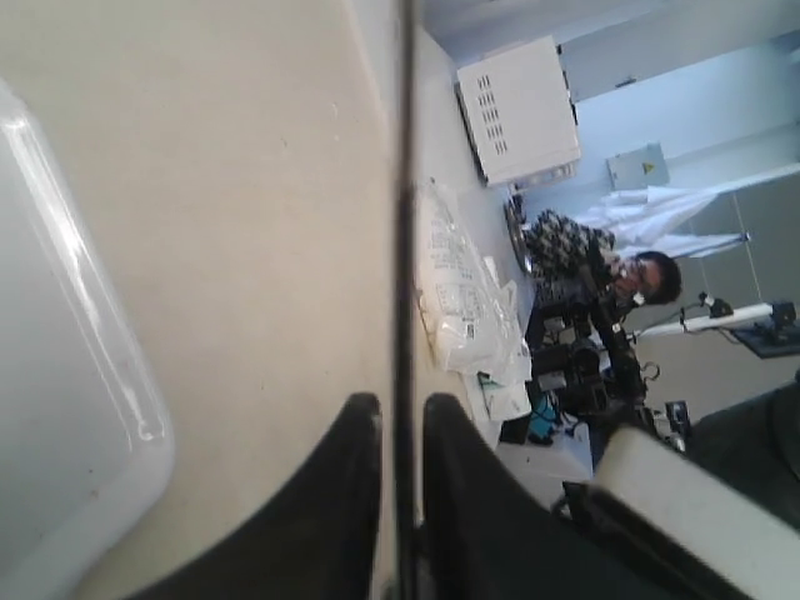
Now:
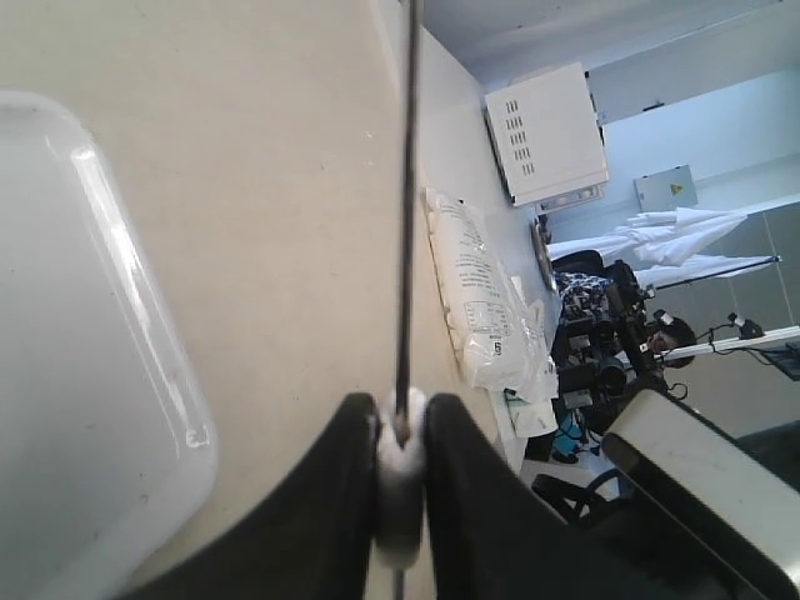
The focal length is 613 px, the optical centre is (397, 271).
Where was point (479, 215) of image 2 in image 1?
[451, 195]
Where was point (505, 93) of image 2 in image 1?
[477, 68]
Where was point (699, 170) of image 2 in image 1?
[671, 148]
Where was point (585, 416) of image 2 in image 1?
[559, 398]
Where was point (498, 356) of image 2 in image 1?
[470, 339]
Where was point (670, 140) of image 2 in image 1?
[642, 119]
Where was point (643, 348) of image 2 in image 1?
[615, 328]
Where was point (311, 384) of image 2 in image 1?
[277, 370]
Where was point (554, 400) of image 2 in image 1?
[528, 382]
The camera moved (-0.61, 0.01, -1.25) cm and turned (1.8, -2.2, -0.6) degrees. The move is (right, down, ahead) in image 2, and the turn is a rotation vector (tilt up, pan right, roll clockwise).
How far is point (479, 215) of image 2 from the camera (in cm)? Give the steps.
Match in image 1: (451, 195)
Lens distortion: small
Without the rotation = (451, 195) rotated by (-1.8, 2.2, 0.6) degrees = (475, 215)
Shift in x = 475 − 479 = -4 px, too small to triangulate
Depth ≈ 90.3 cm
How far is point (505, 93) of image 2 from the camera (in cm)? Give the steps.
Match in image 1: (477, 68)
Lens distortion: small
Without the rotation = (477, 68) rotated by (-1.8, 2.2, 0.6) degrees = (502, 89)
Shift in y = 89 − 93 = -4 px, too small to triangulate
Depth ≈ 147.6 cm
